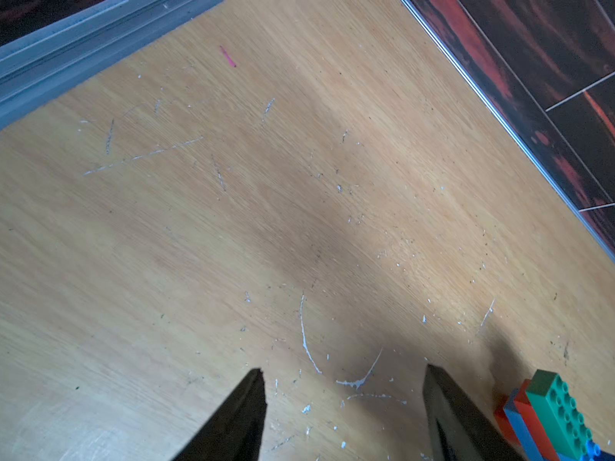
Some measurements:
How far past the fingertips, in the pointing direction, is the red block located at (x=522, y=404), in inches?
3.9 inches
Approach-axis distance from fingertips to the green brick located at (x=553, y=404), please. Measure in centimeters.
8.6 centimeters
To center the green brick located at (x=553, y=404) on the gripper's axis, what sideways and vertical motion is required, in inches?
Right: 7.9 inches / down: 6.2 inches
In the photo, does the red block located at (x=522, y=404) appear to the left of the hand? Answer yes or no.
No
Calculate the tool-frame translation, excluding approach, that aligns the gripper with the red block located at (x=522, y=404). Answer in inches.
Right: 7.3 inches / down: 6.9 inches
